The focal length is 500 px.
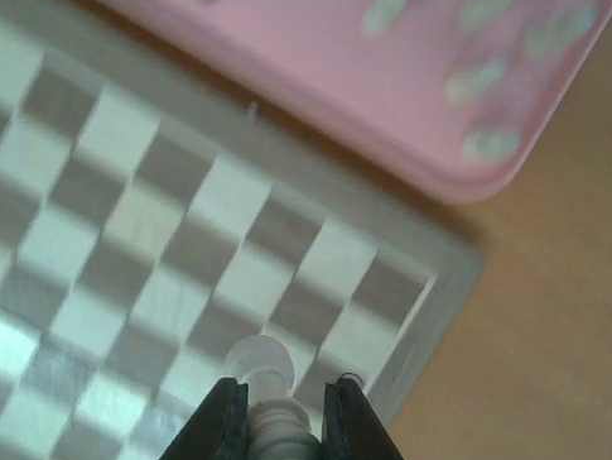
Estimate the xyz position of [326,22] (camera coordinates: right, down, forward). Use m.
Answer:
(0.010, -0.108, 0.257)

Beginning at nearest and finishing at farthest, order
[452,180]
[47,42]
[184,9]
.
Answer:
[47,42] < [184,9] < [452,180]

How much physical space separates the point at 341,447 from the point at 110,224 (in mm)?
200

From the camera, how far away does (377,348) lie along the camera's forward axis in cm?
25.7

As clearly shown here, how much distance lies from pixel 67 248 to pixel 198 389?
9.6 centimetres

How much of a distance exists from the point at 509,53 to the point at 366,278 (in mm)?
144

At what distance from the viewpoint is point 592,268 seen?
11.48 inches

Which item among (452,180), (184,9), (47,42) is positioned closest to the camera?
(47,42)

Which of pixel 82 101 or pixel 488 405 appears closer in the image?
pixel 82 101

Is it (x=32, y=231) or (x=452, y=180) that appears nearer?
(x=32, y=231)

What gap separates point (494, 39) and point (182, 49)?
16.5 cm

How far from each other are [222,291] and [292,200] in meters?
0.057

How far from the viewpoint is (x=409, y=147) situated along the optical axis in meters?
0.270

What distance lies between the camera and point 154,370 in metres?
0.244

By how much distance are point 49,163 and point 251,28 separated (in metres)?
0.121

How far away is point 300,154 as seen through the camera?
0.245m

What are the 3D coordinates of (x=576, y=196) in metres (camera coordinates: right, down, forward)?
(0.153, -0.019, 0.286)

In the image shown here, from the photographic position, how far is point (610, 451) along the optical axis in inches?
11.93

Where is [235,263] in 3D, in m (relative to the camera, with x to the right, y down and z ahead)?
(-0.035, 0.017, 0.244)

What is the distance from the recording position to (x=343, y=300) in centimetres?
25.2

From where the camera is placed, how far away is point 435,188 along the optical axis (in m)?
0.267

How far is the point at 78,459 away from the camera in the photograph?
244 millimetres

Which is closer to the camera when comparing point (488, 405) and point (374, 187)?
point (374, 187)
